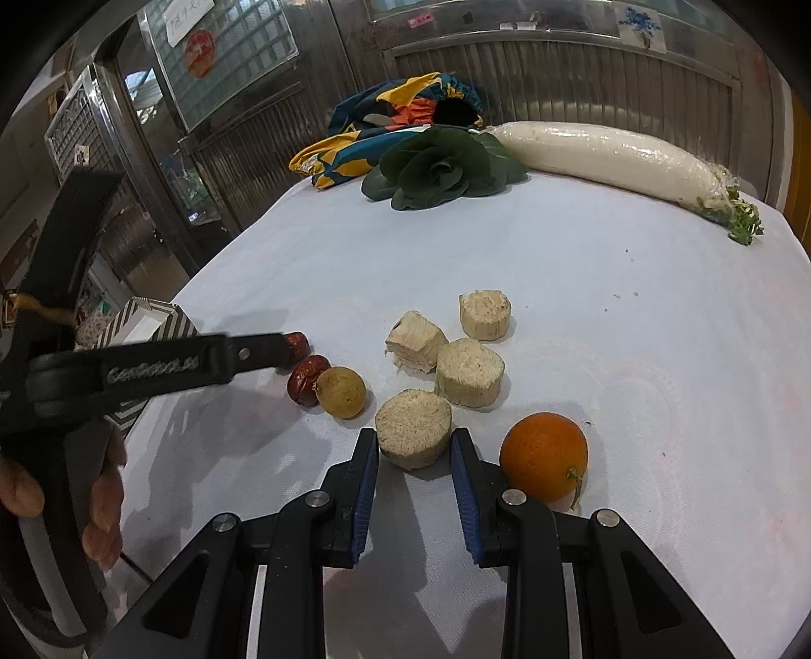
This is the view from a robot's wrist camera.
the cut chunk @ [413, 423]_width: 2.9 cm
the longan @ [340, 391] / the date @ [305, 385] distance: 2.4 cm
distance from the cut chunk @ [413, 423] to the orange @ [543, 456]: 4.9 cm
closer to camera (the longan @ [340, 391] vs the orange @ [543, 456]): The orange
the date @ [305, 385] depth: 15.1 cm
